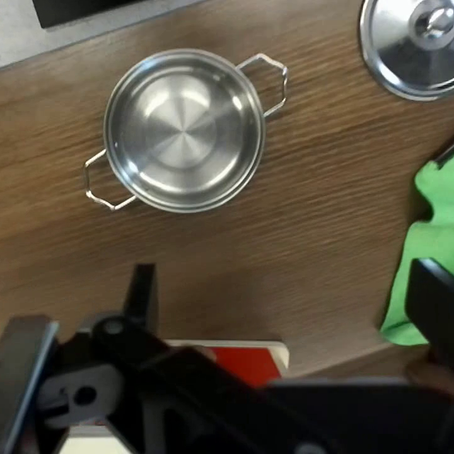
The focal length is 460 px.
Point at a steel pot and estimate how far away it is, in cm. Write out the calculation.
Location: (184, 131)
Endpoints: (179, 213), (191, 48)
Size in the image = √((191 - 179)² + (213 - 48)²) = 165 px
Real size ≈ 9.9 cm
Depth = focal length × real size / size in the image = 460 × 9.9 / 165 = 27.6 cm
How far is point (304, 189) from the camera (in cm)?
32.8
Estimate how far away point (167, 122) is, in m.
0.302
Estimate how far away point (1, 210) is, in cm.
32.0
